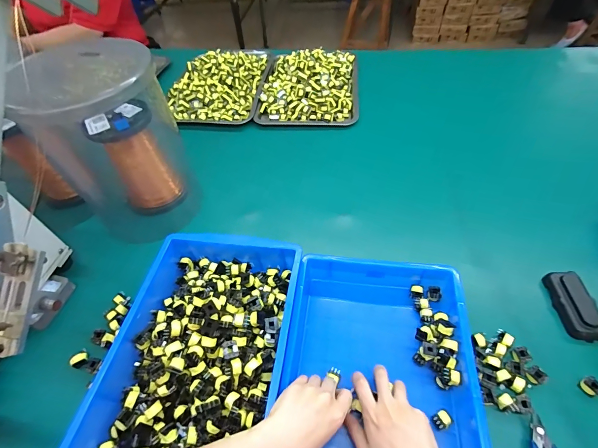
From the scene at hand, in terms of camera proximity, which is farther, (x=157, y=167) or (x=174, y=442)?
(x=157, y=167)

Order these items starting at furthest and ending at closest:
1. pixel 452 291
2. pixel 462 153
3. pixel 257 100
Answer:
pixel 257 100, pixel 462 153, pixel 452 291

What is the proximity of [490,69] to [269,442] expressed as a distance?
3.788ft

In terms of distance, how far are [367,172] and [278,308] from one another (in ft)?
1.317

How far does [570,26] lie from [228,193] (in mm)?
2397

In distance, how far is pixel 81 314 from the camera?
56.2cm

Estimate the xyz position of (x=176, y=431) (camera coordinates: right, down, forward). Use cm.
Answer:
(-14.9, 25.4, 38.3)

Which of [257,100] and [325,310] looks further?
[257,100]

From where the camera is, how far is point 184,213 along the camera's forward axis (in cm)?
67.9

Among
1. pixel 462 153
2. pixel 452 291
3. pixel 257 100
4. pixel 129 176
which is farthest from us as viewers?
pixel 257 100

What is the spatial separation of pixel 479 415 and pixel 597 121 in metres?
0.756

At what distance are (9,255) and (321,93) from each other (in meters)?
0.707

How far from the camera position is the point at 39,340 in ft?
1.684

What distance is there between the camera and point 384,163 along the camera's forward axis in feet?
2.438

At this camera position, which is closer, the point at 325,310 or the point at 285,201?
the point at 325,310

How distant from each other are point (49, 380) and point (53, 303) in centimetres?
20.4

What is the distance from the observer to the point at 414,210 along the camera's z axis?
0.667 m

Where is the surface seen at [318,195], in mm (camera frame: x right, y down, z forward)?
(43, -63, 691)

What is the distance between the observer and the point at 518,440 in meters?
0.397

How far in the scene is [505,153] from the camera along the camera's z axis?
0.680m

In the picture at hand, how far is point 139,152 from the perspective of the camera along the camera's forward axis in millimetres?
597

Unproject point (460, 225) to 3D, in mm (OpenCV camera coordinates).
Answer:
(327, 3, 636)

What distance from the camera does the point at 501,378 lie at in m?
0.425
